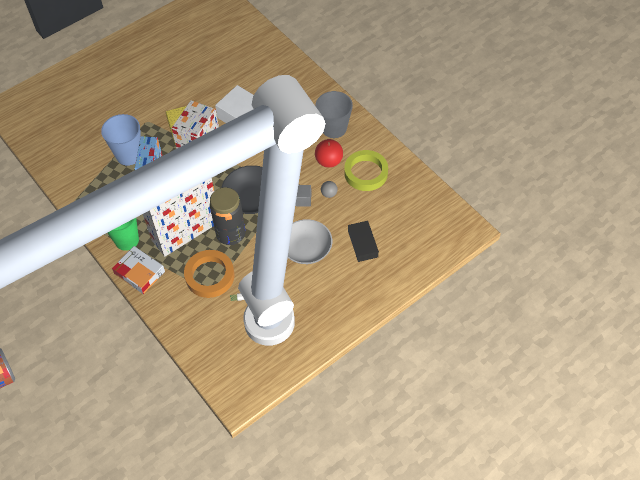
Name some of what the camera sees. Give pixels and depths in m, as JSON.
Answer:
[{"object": "bowl", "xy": [309, 241], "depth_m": 2.004}]

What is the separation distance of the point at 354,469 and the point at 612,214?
1.280 m

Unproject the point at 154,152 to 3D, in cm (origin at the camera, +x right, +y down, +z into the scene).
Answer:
(-36.3, -19.2, 191.5)

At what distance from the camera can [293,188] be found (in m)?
1.479

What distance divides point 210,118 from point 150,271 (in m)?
0.375

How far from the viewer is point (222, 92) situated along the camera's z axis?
225.2 centimetres

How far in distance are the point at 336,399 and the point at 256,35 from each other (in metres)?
1.118

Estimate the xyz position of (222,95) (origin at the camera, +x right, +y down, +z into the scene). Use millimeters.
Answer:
(-251, -371, 2247)

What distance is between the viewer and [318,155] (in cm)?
208.1

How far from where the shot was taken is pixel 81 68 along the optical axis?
2304 mm

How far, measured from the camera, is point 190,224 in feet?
6.452

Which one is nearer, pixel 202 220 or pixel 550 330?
pixel 202 220

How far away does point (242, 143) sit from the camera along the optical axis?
4.334 ft

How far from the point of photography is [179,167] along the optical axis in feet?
4.267

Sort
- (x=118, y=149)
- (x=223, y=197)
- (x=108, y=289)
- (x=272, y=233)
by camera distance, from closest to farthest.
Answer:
(x=272, y=233)
(x=223, y=197)
(x=118, y=149)
(x=108, y=289)

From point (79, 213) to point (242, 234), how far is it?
742 millimetres

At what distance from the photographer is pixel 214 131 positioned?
1327mm

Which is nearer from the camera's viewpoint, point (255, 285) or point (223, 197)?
point (255, 285)
